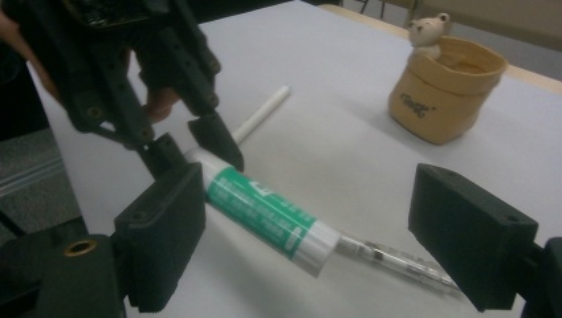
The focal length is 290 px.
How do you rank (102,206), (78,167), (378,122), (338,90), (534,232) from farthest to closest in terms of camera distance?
(338,90)
(378,122)
(78,167)
(102,206)
(534,232)

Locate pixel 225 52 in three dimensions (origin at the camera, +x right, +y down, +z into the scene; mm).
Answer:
(-81, -159, 428)

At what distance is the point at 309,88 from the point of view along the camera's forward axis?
360 millimetres

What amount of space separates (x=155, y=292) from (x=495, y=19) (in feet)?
5.981

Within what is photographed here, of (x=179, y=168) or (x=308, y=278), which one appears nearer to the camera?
(x=179, y=168)

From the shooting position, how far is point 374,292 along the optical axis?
182mm

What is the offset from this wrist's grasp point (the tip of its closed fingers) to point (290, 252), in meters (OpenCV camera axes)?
(-0.004, 0.037, 0.023)

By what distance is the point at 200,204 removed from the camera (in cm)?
9.1

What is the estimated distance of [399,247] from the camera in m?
0.205

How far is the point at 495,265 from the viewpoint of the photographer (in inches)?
2.62

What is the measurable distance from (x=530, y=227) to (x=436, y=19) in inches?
9.37

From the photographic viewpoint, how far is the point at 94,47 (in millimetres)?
127

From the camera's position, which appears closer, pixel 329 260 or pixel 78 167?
pixel 329 260

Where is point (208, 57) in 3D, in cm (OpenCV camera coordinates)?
(-4.3, -6.1, 17.2)

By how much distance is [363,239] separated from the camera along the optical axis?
8.24 inches

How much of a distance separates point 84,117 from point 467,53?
12.50 inches

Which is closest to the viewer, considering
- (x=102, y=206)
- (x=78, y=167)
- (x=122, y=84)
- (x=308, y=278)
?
(x=122, y=84)

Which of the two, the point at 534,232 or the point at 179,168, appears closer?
the point at 534,232

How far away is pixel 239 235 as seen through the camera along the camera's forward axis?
21.1cm

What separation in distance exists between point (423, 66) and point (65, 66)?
10.18 inches

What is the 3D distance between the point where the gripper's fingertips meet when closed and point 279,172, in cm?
14.4

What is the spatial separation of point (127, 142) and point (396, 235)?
0.187 meters

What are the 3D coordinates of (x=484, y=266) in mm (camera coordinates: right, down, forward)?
(50, 26, 69)

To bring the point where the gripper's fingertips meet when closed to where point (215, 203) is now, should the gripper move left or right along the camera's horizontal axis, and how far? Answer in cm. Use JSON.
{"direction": "left", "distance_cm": 4.3}

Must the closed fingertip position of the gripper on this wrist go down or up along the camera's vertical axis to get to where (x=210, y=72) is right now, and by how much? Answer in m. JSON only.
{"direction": "up", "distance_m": 0.059}

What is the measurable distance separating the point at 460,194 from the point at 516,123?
1.047 feet

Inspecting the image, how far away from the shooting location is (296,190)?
0.242 m
